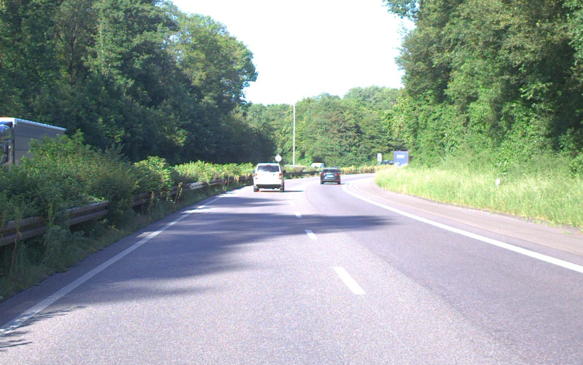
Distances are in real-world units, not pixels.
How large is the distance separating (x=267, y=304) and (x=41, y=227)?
6.12 metres

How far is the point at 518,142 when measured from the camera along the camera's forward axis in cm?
6115

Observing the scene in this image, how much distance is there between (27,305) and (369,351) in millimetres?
4792

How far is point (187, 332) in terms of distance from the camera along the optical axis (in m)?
11.9

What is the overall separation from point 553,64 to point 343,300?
32586 millimetres

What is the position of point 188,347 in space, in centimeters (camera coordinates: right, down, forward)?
(-87, 138, 1084)

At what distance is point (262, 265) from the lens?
782 inches

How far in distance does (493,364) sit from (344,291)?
18.9 ft

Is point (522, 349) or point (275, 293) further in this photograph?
point (275, 293)

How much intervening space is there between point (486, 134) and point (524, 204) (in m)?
34.1

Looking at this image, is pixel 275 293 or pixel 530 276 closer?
pixel 275 293

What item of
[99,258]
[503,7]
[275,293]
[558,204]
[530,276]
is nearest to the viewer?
[275,293]

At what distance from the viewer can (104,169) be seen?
96.7 ft

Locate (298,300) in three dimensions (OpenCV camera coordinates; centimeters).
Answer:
(8, 134, 1479)

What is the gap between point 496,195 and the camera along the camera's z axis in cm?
4580

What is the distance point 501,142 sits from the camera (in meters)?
68.4

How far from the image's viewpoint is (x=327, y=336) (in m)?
11.7

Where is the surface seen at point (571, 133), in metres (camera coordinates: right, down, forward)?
(10.97, -1.90, 50.65)

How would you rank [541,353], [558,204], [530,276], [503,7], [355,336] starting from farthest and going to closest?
[503,7], [558,204], [530,276], [355,336], [541,353]

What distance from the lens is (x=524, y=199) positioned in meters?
40.8

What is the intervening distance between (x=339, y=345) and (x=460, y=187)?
1794 inches

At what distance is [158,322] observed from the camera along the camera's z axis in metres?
12.6
